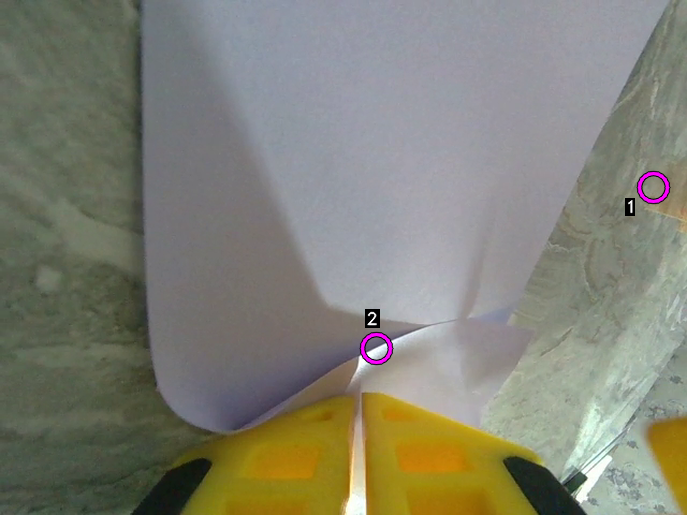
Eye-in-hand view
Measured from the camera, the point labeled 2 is 8.8cm away.
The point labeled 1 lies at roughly 15.9cm from the camera.
